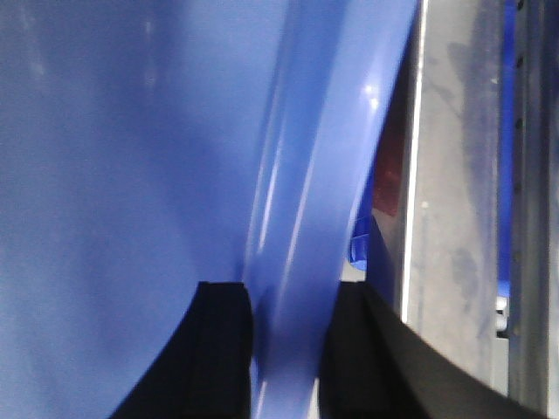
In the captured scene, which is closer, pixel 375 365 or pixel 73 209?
pixel 375 365

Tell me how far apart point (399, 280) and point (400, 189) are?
3.7 centimetres

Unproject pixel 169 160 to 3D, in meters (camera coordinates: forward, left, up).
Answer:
(0.160, 0.041, 0.013)

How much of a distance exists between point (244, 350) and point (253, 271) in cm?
6.7

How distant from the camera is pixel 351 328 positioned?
9.1 centimetres

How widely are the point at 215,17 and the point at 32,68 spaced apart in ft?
0.222

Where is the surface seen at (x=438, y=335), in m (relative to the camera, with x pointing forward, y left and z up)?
(0.161, -0.059, -0.052)

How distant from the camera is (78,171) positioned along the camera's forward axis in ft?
0.512

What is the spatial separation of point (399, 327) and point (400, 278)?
0.264ft

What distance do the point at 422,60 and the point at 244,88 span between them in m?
0.076

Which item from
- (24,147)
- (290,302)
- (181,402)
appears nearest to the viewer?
(181,402)

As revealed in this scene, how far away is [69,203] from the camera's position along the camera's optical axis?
0.158 meters

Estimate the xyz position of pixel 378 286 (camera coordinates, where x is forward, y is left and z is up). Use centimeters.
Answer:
(18.2, -4.2, -3.9)

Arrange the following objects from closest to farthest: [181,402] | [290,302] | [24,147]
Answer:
[181,402]
[290,302]
[24,147]

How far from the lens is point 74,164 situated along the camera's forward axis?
0.156 metres

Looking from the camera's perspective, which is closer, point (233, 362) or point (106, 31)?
point (233, 362)

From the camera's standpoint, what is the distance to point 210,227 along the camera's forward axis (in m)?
0.164

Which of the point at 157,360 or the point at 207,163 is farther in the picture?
the point at 207,163

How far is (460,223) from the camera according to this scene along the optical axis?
6.68 inches

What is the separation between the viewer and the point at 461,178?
17.4 cm

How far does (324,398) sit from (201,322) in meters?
0.029

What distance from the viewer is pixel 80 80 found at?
0.503 feet

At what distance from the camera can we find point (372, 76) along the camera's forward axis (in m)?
0.093
